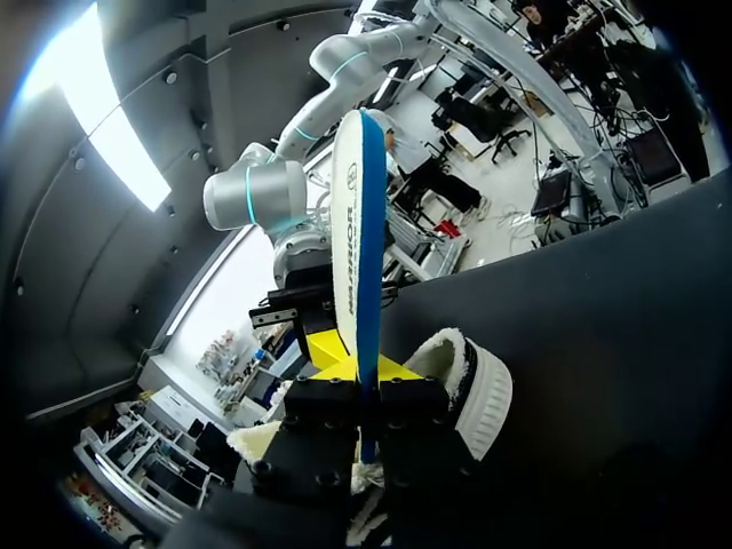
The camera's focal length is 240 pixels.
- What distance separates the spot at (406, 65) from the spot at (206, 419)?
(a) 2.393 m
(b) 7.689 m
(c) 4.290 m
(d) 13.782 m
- b
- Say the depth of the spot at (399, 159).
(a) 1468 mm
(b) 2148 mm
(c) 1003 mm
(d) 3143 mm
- b
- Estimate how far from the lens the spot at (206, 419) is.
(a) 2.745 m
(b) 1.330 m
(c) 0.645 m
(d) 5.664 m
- a
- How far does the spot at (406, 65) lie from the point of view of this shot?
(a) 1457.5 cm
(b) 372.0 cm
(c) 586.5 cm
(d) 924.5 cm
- b
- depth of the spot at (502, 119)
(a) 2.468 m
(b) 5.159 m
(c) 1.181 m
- a
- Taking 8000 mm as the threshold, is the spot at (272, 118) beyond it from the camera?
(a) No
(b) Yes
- a
